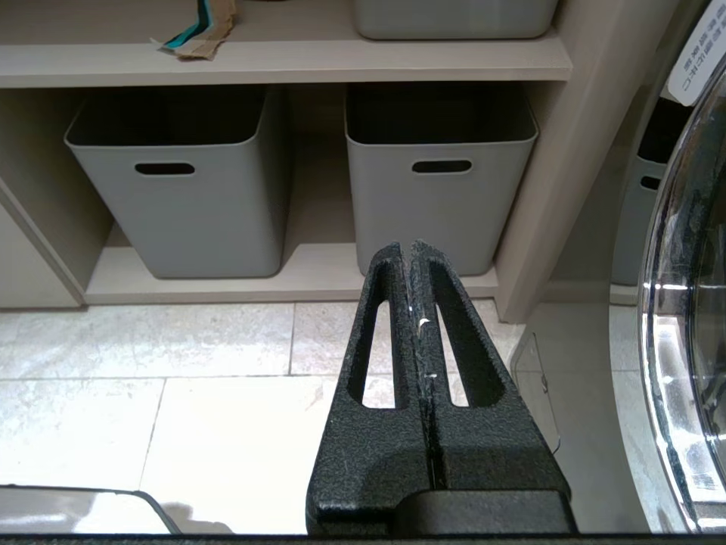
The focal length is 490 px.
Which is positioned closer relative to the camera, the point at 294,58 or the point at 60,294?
the point at 294,58

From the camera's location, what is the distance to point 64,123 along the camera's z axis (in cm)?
76.4

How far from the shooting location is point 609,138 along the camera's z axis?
0.51 m

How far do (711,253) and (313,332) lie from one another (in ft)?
1.98

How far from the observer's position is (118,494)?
44.4 centimetres

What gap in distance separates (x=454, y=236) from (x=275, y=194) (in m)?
0.29

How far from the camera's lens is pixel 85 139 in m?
0.66

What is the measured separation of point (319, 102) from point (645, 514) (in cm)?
86.5

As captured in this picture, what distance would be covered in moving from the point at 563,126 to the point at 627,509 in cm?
39.1

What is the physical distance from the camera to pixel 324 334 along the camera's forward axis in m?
0.83

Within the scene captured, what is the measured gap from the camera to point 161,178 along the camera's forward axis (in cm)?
66.0

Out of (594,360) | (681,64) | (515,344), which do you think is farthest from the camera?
(515,344)

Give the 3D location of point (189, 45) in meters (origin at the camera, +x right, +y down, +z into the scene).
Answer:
(-0.201, -0.262, 0.560)

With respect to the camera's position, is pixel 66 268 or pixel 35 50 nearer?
pixel 35 50

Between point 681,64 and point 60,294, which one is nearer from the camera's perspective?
point 681,64

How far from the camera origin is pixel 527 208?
67.3cm

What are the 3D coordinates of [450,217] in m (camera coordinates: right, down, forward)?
(0.128, -0.081, 0.716)

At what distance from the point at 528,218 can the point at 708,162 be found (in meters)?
0.35

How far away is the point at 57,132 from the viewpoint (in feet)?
2.46

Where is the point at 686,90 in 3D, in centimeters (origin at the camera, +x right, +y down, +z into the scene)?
(21.6, -12.2, 31.9)

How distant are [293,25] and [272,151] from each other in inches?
7.89

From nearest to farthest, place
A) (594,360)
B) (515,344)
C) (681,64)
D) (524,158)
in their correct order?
1. (681,64)
2. (594,360)
3. (524,158)
4. (515,344)

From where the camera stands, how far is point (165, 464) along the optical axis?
69.9 centimetres
